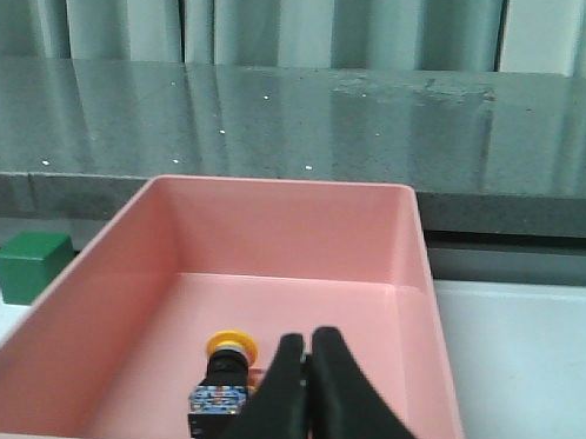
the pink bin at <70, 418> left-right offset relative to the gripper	6.0 inches to the left.
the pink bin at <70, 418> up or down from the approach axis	Down.
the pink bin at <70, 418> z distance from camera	14.6 inches.
